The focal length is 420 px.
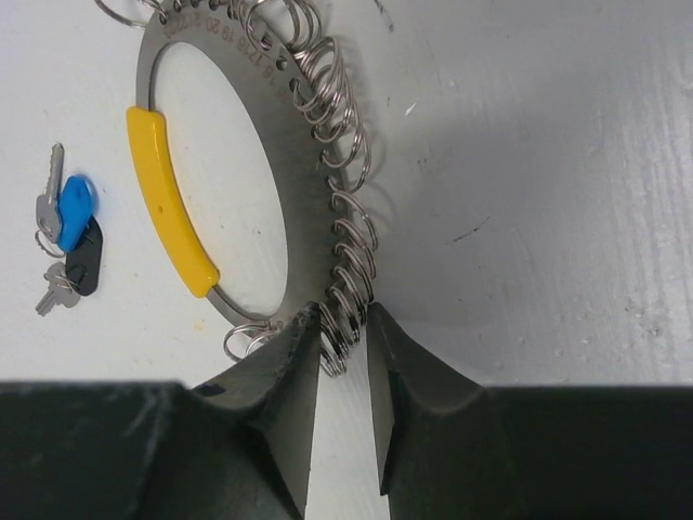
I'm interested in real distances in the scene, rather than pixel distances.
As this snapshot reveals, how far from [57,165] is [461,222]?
0.19m

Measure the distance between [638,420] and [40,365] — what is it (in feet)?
1.11

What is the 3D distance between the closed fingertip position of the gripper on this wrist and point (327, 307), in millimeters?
8

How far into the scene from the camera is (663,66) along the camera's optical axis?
96 millimetres

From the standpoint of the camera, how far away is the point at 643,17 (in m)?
0.10

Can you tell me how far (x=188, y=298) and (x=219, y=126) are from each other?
0.263ft

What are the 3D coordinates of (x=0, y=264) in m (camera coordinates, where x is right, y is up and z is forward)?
(-0.215, -0.001, 0.258)

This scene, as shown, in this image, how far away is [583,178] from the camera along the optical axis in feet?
0.36

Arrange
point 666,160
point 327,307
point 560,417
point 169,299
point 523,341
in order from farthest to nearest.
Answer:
point 169,299 > point 327,307 > point 523,341 > point 666,160 > point 560,417

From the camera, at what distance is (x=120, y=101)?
0.565 feet

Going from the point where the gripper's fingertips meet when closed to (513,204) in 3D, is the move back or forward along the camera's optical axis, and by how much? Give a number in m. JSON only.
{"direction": "back", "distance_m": 0.030}

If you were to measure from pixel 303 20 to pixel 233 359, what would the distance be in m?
0.14

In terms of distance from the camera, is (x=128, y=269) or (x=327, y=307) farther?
(x=128, y=269)

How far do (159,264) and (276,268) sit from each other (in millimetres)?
66

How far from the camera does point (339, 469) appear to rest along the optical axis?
18.3 centimetres

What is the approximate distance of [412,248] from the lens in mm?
137

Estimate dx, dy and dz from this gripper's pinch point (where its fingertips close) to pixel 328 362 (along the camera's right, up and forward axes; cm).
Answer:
(-0.6, -2.1, 1.3)

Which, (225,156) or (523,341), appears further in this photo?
(225,156)

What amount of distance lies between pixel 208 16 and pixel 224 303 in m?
0.11

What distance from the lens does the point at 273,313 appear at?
17.2 centimetres

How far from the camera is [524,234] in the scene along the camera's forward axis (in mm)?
120

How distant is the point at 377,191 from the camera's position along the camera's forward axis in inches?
5.34

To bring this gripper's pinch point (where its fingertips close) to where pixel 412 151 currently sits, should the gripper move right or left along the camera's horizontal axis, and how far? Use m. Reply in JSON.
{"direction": "right", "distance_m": 0.021}

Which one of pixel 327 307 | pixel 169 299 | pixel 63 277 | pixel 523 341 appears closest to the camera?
pixel 523 341

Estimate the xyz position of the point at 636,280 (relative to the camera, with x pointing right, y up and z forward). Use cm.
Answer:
(7.7, -0.5, 11.2)

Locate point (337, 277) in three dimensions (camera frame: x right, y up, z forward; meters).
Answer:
(-0.004, -0.005, 0.148)

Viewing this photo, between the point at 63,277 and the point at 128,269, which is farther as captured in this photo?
the point at 63,277
